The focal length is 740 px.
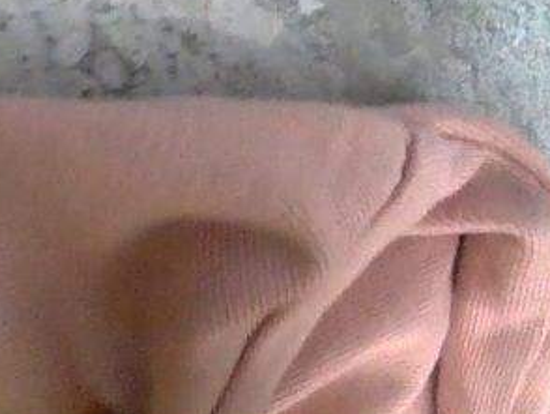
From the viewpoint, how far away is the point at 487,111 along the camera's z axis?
0.373 ft

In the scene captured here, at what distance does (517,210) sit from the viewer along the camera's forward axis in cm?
9.5

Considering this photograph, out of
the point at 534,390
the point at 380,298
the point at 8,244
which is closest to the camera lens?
the point at 8,244

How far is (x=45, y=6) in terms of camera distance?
62 millimetres

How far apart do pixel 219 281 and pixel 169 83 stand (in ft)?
0.069

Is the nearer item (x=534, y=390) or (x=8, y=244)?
(x=8, y=244)

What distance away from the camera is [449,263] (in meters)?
0.108

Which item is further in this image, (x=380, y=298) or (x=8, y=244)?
(x=380, y=298)

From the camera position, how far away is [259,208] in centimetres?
7.1

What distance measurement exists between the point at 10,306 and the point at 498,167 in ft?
0.197

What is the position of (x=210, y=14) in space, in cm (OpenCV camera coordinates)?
(-0.7, -1.9, 7.4)

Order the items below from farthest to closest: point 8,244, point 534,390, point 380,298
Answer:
point 534,390 → point 380,298 → point 8,244

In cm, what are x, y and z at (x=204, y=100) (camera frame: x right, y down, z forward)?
(-0.7, -1.0, 7.1)

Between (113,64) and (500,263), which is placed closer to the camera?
(113,64)

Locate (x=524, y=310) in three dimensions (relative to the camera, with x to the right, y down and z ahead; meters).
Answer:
(0.034, 0.014, 0.109)

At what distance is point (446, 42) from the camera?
9.9 cm

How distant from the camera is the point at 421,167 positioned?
8.2 cm

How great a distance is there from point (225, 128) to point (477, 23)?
1.87 inches

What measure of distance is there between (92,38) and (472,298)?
69mm

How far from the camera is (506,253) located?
0.103 m

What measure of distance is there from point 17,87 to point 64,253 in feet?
0.053

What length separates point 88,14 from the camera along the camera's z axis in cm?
6.5
